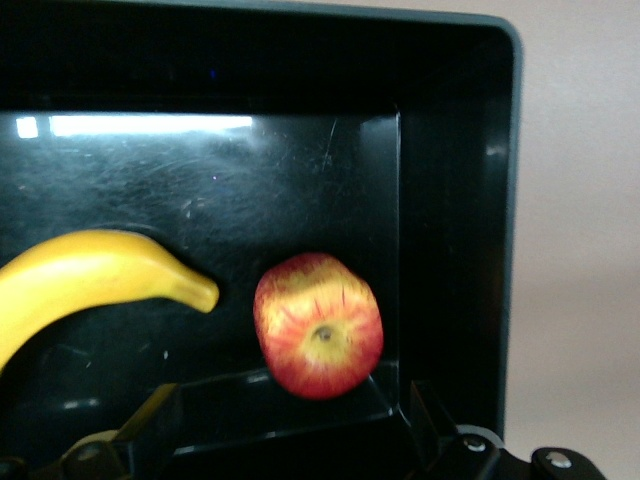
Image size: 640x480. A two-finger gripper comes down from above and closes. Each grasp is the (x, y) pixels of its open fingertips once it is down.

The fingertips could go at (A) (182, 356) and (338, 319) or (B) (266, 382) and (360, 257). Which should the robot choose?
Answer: B

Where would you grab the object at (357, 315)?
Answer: [[246, 361], [378, 279]]

